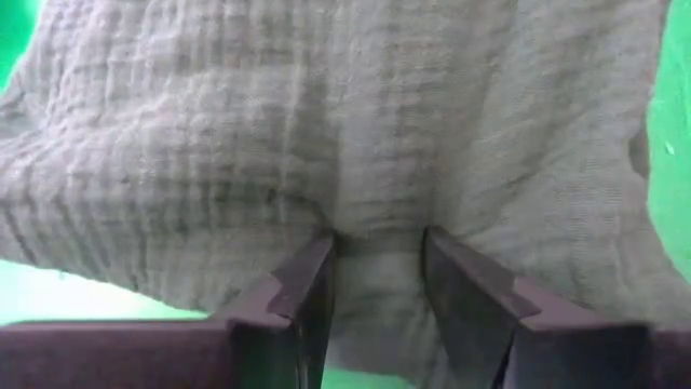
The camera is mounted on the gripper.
depth separation the spot at (322, 297) to the spot at (127, 71): 2 cm
depth separation the spot at (584, 317) to the spot at (294, 195): 4 cm
depth separation the spot at (650, 348) to the spot at (16, 230): 7 cm
